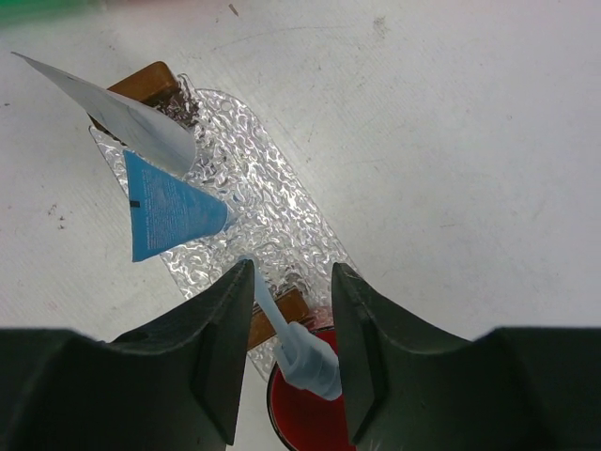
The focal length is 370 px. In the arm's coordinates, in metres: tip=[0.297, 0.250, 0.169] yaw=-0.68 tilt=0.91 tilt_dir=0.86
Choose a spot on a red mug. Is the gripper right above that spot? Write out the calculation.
Red mug: pixel (310, 423)
Spot straight below the gripper: (285, 254)
Error right in the picture: about 0.016 m
Error up in the picture: about -0.114 m
Picture right, in the arm's axes = (cos(yaw), sin(yaw)) = (cos(-0.68), sin(-0.68)) = (0.778, -0.629)
Picture up, in the arm's axes = (-sin(yaw), cos(yaw)) = (0.629, 0.778)
Move = error right * picture right + error up * picture up = 0.016 * (0.778, -0.629) + (-0.114) * (0.629, 0.778) = (-0.059, -0.099) m
New position = tip + move = (0.297, 0.250) + (-0.059, -0.099) = (0.238, 0.151) m
Length of the move = sqrt((-0.059)^2 + (-0.099)^2) = 0.115 m
Lined up (within 0.02 m)? 0.115 >= 0.02, so no
